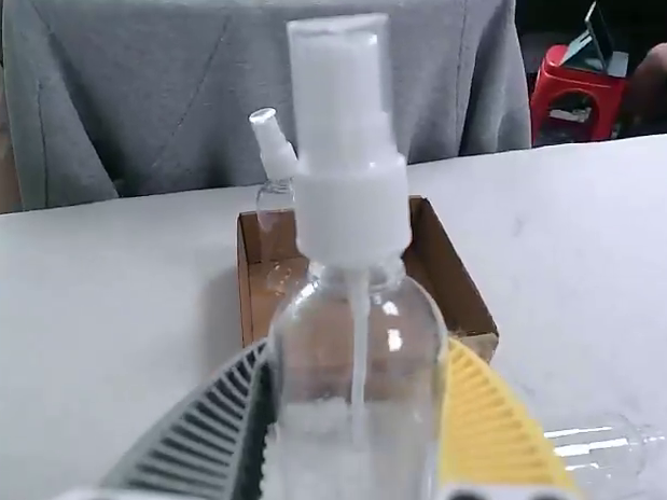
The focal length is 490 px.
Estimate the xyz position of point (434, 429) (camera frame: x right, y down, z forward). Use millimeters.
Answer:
(22, 40, 108)

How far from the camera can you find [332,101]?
0.086 meters

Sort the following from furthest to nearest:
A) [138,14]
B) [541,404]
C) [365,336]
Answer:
[138,14] > [541,404] > [365,336]

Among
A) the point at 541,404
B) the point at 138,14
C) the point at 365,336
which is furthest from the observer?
the point at 138,14

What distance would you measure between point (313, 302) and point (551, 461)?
0.052 meters

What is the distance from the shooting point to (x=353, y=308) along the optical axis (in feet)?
0.327

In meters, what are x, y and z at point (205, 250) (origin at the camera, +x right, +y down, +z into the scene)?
(-0.129, 0.001, 0.491)

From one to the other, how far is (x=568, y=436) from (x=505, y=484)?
319mm

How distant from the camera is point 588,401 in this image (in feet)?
1.210

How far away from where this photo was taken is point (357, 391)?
102 mm

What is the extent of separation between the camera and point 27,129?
53.9 cm

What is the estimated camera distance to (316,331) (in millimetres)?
103

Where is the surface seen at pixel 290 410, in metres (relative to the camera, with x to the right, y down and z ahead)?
(-0.010, 0.036, 0.109)

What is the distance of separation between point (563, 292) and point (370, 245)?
0.410m

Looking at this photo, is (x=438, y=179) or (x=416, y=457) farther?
(x=438, y=179)

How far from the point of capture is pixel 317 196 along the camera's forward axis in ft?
0.304

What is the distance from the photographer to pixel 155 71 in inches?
19.92

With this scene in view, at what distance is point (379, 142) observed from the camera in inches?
3.60

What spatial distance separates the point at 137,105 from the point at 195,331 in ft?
0.891

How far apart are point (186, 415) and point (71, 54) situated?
0.520 metres

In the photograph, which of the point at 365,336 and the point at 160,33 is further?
the point at 160,33

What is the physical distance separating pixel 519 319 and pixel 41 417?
1.286 ft

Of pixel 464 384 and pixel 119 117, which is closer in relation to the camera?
pixel 464 384
